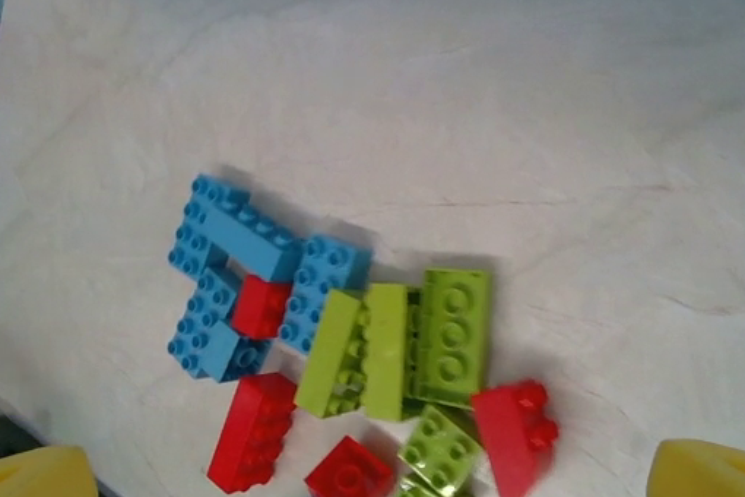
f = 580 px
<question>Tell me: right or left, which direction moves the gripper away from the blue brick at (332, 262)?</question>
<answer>Right</answer>
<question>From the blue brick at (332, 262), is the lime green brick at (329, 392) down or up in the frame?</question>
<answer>Down</answer>
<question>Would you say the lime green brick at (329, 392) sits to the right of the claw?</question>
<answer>Nope</answer>
